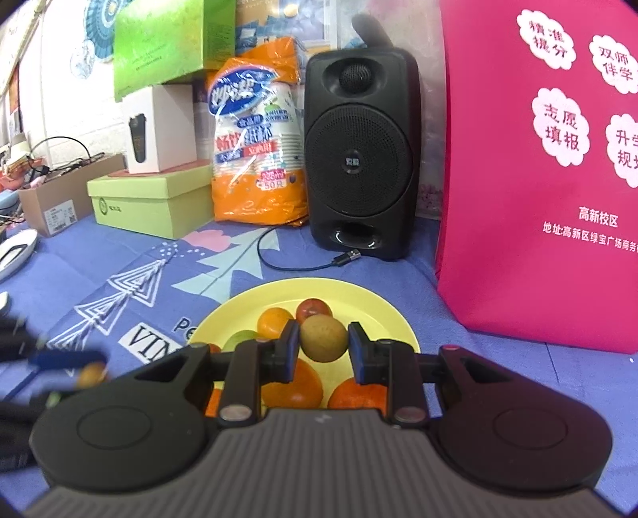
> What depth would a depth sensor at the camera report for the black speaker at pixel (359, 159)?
approximately 11.3 inches
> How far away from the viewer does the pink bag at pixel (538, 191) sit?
approximately 7.4 inches
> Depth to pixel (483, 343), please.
approximately 8.4 inches
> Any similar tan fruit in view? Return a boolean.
true
